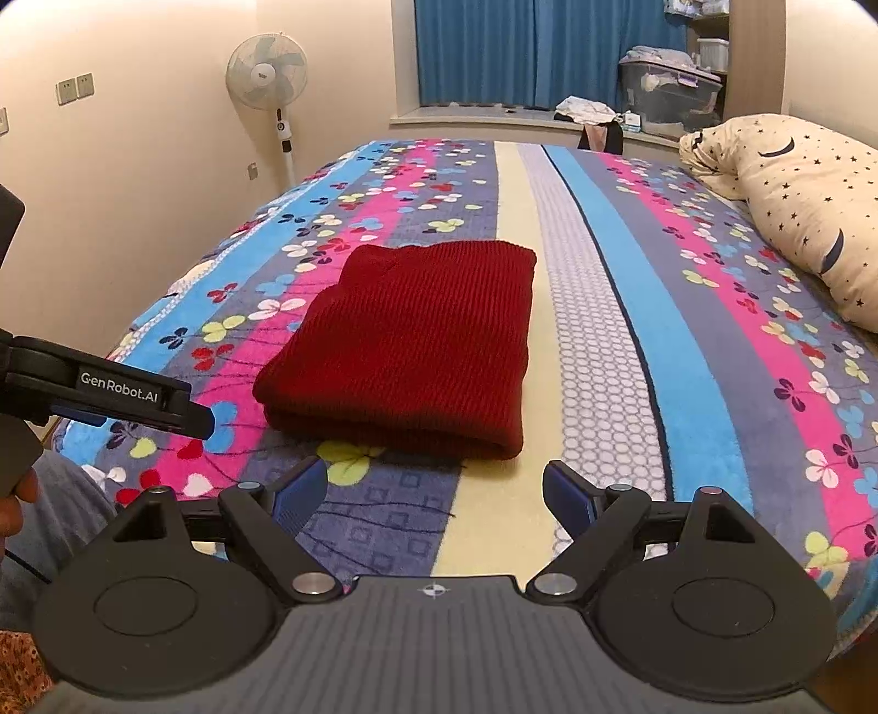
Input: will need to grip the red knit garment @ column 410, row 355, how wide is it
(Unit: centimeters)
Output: 23.4 cm
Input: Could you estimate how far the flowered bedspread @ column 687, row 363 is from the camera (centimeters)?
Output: 47.6 cm
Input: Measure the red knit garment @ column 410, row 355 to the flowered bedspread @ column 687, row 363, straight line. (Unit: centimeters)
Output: 37.0 cm
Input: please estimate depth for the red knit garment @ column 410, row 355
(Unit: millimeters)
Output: 384 mm
